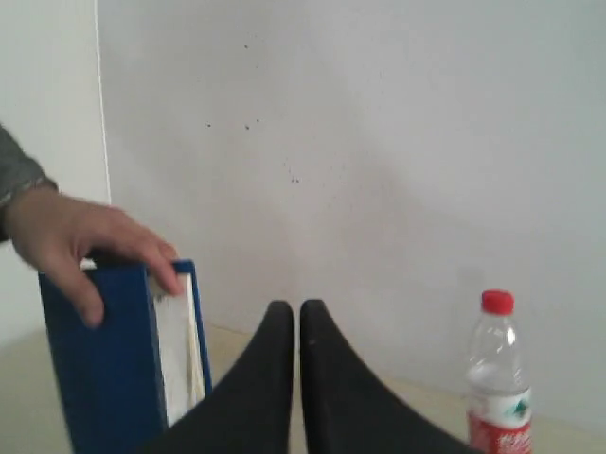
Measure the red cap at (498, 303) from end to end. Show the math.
True span ≈ 2.7 cm
Edges: (498, 289), (498, 314)
Span in pixels = 314 - 289 = 25 px
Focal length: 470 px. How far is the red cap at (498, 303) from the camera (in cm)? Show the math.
Distance = focal length × true span / span in pixels = 470 × 2.7 / 25 = 50.8 cm
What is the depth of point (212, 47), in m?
0.871
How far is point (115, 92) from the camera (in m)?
1.050
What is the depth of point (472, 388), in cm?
52.2
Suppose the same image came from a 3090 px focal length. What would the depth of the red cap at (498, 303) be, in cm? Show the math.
Distance = focal length × true span / span in pixels = 3090 × 2.7 / 25 = 333.7 cm
